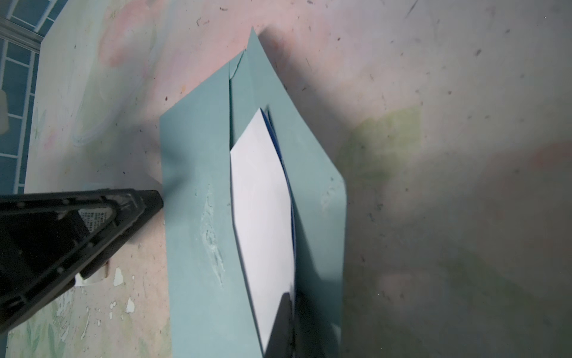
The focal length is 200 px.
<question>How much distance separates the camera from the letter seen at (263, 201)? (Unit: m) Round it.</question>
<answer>0.12</answer>
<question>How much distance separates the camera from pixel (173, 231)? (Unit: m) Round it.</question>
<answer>0.16</answer>
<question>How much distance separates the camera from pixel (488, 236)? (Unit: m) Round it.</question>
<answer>0.07</answer>
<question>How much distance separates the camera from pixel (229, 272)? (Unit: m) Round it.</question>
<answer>0.13</answer>
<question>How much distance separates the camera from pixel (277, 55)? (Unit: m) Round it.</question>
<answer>0.13</answer>
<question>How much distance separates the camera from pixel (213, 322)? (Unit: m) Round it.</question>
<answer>0.13</answer>
